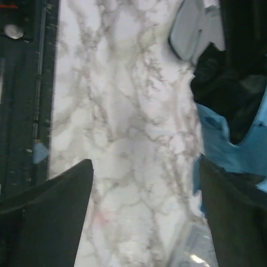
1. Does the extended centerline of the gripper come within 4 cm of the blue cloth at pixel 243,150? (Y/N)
N
